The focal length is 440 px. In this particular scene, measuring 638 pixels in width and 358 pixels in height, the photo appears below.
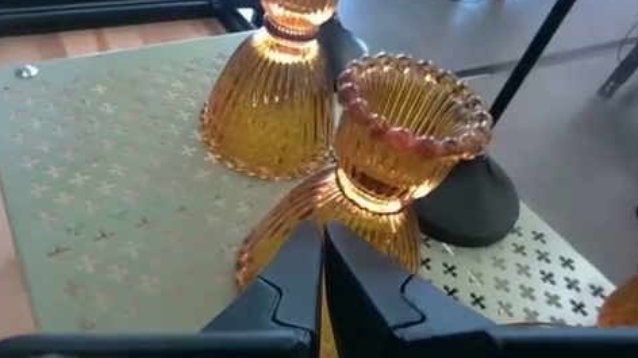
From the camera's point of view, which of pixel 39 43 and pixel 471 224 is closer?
pixel 471 224

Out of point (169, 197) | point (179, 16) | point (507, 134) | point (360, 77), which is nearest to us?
point (360, 77)

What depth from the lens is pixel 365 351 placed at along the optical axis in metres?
0.07

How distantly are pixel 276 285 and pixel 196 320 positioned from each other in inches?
3.56

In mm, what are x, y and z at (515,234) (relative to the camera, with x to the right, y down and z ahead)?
(92, 26, 214)

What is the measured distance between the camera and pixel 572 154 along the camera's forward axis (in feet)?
6.97

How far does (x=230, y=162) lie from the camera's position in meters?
0.20

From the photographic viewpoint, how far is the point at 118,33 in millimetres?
478

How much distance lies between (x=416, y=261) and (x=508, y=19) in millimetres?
3408

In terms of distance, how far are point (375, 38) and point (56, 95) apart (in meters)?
2.44

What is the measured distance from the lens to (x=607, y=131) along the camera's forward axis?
2343 mm

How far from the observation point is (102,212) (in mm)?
166

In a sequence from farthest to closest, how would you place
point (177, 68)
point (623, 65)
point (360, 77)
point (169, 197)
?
point (623, 65), point (177, 68), point (169, 197), point (360, 77)

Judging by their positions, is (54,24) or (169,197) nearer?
(169,197)

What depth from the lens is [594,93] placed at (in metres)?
2.60

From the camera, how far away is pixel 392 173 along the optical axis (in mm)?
112

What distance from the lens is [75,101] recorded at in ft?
0.66

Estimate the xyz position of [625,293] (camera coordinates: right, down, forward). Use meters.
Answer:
(0.066, 0.025, 0.100)

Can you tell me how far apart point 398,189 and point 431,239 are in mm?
92

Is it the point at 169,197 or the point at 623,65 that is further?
the point at 623,65

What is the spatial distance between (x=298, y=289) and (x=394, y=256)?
0.07 meters

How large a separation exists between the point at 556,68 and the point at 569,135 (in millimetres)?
703

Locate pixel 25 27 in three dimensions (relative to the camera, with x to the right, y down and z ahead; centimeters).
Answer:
(-30.8, -15.9, 43.4)
